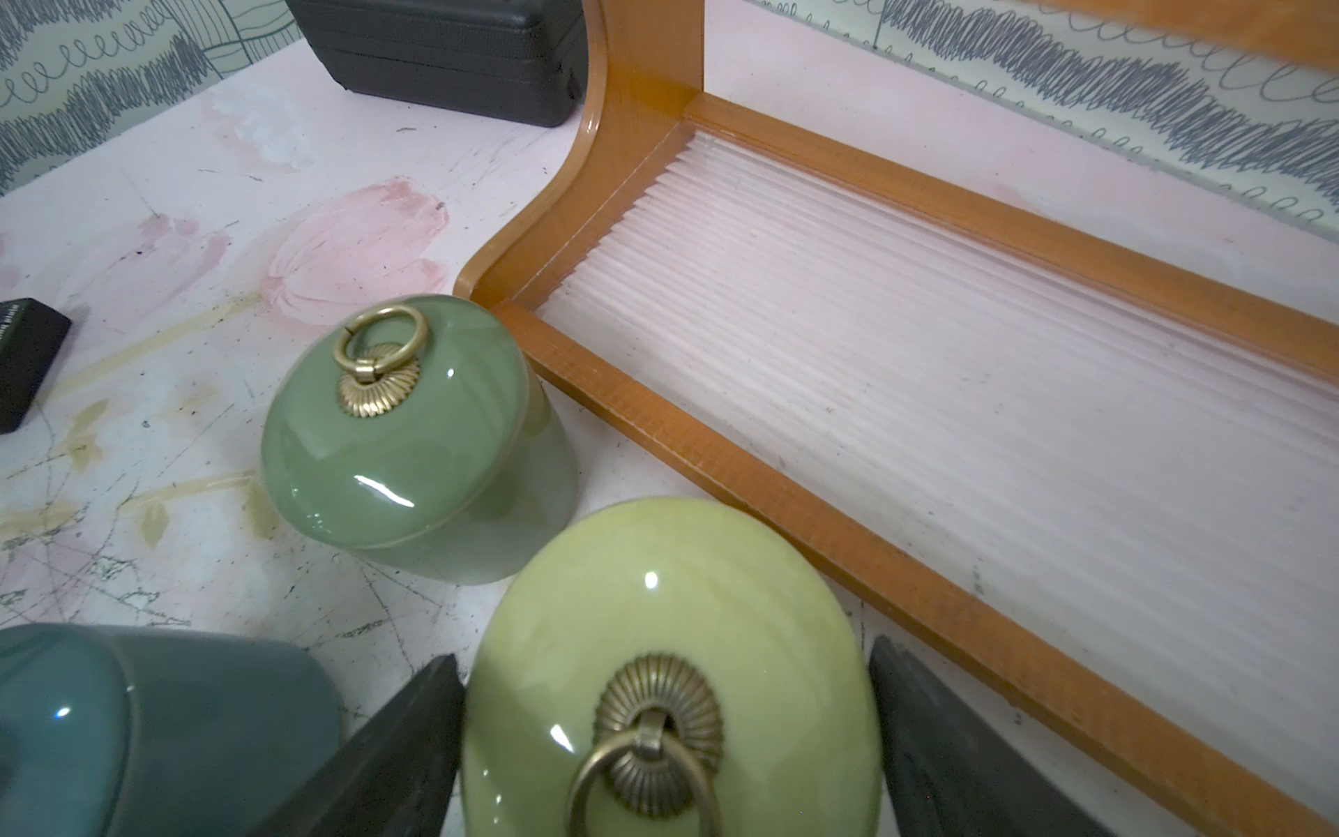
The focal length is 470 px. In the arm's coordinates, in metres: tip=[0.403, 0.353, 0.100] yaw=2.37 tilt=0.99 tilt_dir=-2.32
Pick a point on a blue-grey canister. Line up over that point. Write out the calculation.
Blue-grey canister: at (146, 717)
Where the gripper would land: (665, 676)
Error right in the image ≈ -0.120 m
Error up in the image ≈ -0.008 m
Image right, in the arm's axes = (cos(yaw), sin(yaw)) = (cos(2.37), sin(2.37)) = (-0.717, 0.697)
Image up, in the arm's axes = (-sin(yaw), cos(yaw)) = (-0.697, -0.717)
Move = error right * image right + error up * image up = -0.120 * (-0.717, 0.697) + (-0.008) * (-0.697, -0.717) = (0.092, -0.078) m
Goal = tip + move = (0.403, 0.353) + (0.092, -0.078) = (0.495, 0.275) m
Length of the move = sqrt(0.092^2 + (-0.078)^2) = 0.121 m
Lined up before the move (within 0.02 m)? 0.121 >= 0.02, so no
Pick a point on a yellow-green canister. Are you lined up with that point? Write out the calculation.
Yellow-green canister: at (674, 602)
Where the gripper would land: (665, 676)
Error right in the image ≈ 0.002 m
Error up in the image ≈ 0.011 m
Image right, in the arm's axes = (cos(yaw), sin(yaw)) = (cos(2.37), sin(2.37)) = (-0.717, 0.697)
Image up, in the arm's axes = (-sin(yaw), cos(yaw)) = (-0.697, -0.717)
Move = error right * image right + error up * image up = 0.002 * (-0.717, 0.697) + 0.011 * (-0.697, -0.717) = (-0.009, -0.006) m
Goal = tip + move = (0.403, 0.353) + (-0.009, -0.006) = (0.394, 0.347) m
Length of the move = sqrt((-0.009)^2 + (-0.006)^2) = 0.011 m
Lined up (within 0.02 m)? 0.011 < 0.02, so yes
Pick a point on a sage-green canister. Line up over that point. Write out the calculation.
Sage-green canister: at (405, 434)
Where the gripper would land: (665, 676)
Error right in the image ≈ -0.066 m
Error up in the image ≈ 0.050 m
Image right, in the arm's axes = (cos(yaw), sin(yaw)) = (cos(2.37), sin(2.37)) = (-0.717, 0.697)
Image up, in the arm's axes = (-sin(yaw), cos(yaw)) = (-0.697, -0.717)
Move = error right * image right + error up * image up = -0.066 * (-0.717, 0.697) + 0.050 * (-0.697, -0.717) = (0.012, -0.082) m
Goal = tip + move = (0.403, 0.353) + (0.012, -0.082) = (0.415, 0.271) m
Length of the move = sqrt(0.012^2 + (-0.082)^2) = 0.083 m
Lined up before the move (within 0.02 m)? 0.083 >= 0.02, so no
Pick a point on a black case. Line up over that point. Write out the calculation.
Black case: at (449, 51)
Where the gripper would land: (665, 676)
Error right in the image ≈ -0.133 m
Error up in the image ≈ 0.310 m
Image right, in the arm's axes = (cos(yaw), sin(yaw)) = (cos(2.37), sin(2.37)) = (-0.717, 0.697)
Image up, in the arm's axes = (-sin(yaw), cos(yaw)) = (-0.697, -0.717)
Move = error right * image right + error up * image up = -0.133 * (-0.717, 0.697) + 0.310 * (-0.697, -0.717) = (-0.121, -0.315) m
Goal = tip + move = (0.403, 0.353) + (-0.121, -0.315) = (0.282, 0.038) m
Length of the move = sqrt((-0.121)^2 + (-0.315)^2) = 0.337 m
Lined up before the move (within 0.02 m)? 0.337 >= 0.02, so no
